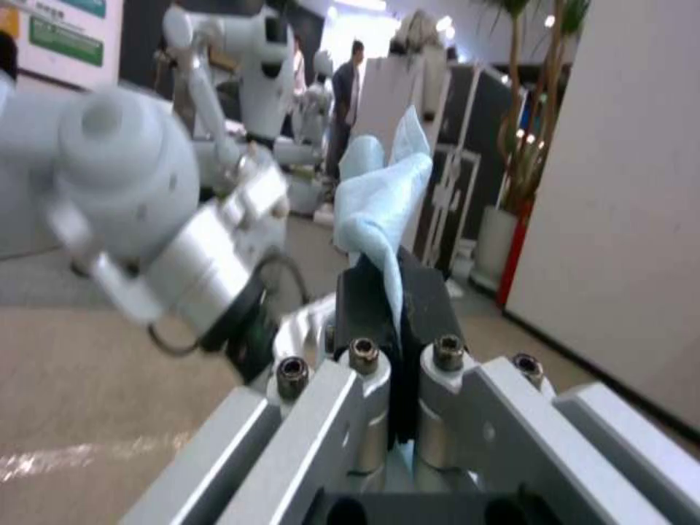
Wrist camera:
distance from camera to point 260,63? A rough figure will do. approximately 1.5 m
Point 566,189 closer than point 673,295? Reply YES or NO. NO
Q: distance between point 516,309 and point 496,297? A rough figure will do. approximately 0.3 m
From where this photo was taken, how far away is point 631,91? A rough figure will do. approximately 1.8 m
Depth estimate for point 516,309, please. A rough figure will do. approximately 2.3 m
Depth estimate for point 623,294, please. A rough figure will do. approximately 1.8 m
